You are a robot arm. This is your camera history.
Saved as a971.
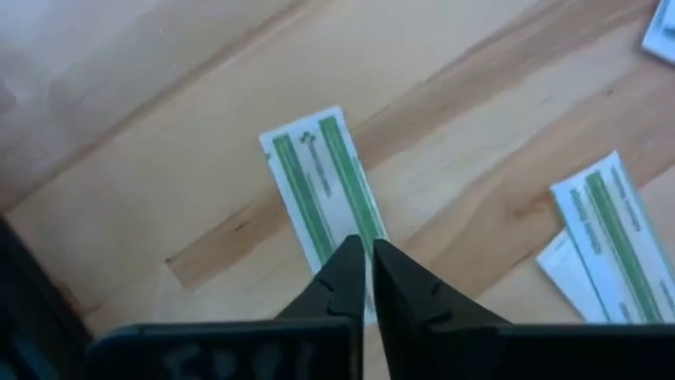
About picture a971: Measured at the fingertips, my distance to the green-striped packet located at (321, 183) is 1.6in.
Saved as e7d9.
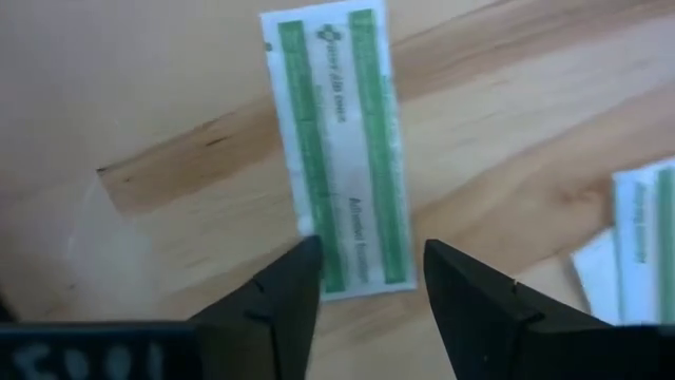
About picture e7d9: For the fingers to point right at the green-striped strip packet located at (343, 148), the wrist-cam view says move up.
